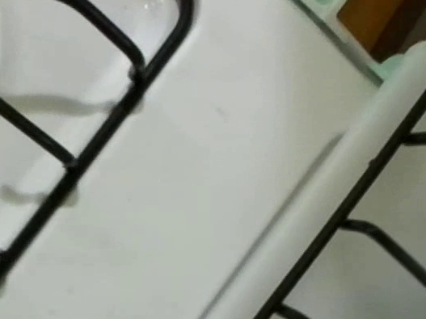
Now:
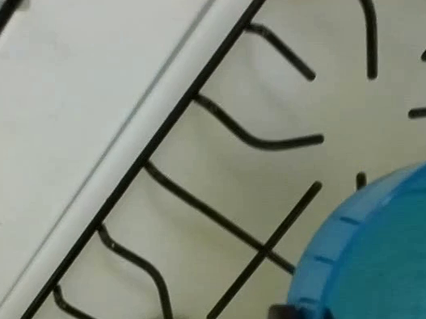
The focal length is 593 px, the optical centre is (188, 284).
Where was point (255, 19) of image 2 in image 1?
[354, 215]
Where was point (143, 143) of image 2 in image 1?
out of view
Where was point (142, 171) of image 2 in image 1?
out of view
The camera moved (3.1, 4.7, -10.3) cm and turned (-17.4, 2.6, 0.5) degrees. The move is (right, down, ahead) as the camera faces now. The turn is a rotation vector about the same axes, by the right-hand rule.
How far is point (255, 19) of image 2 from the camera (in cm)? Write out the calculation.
Same point in image 1: (354, 215)
Lens distortion: small
With the camera's turn undone = (354, 215) rotated by (17.4, -2.6, -0.5) degrees = (337, 20)
Disparity in x = 337 - 255 = 82 px
Pixels from centre = 337 - 188 = 149 px
Depth = (focal length * move right - pixels from centre * move ahead) / disparity = (593 * 3.1 - 149 * (-10.3)) / 82 = (1838.3 - (-1534.7)) / 82 = 3373 / 82 = 41.1 cm
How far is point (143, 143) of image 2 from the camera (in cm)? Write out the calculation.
Same point in image 1: out of view, so can't triangulate
Depth: about 42.2 cm
